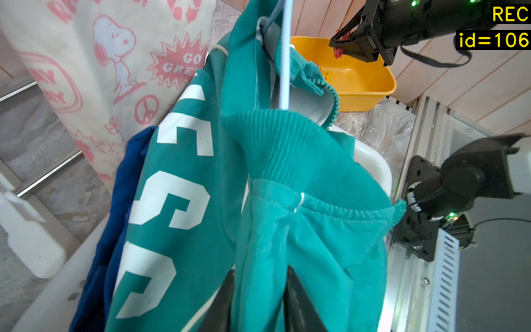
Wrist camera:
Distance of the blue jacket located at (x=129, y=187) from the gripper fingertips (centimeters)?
14.6
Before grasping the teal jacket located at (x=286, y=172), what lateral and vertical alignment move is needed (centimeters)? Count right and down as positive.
1.2, -4.8
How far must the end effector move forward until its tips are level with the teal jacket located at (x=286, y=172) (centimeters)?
1.4
